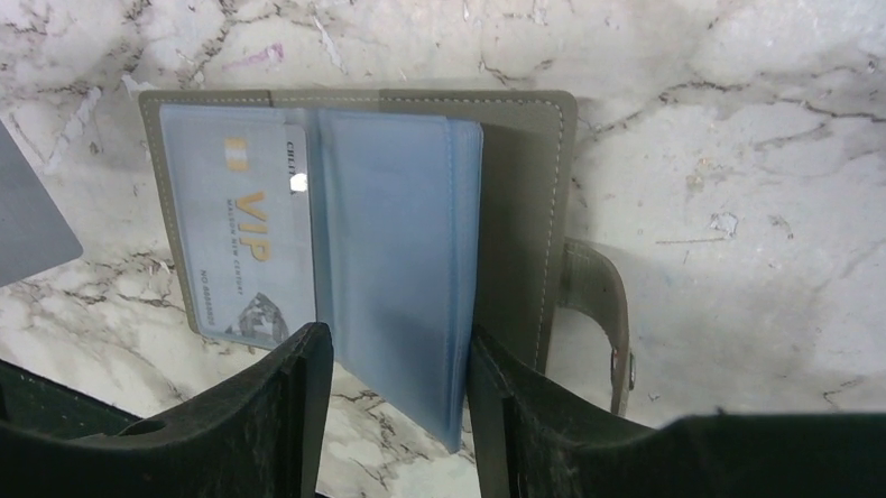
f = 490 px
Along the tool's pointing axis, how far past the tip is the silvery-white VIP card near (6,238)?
0.014 m

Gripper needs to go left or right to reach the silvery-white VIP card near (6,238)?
left

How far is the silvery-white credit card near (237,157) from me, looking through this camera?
0.169 m

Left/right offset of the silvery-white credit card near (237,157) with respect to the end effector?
left: 0.056 m

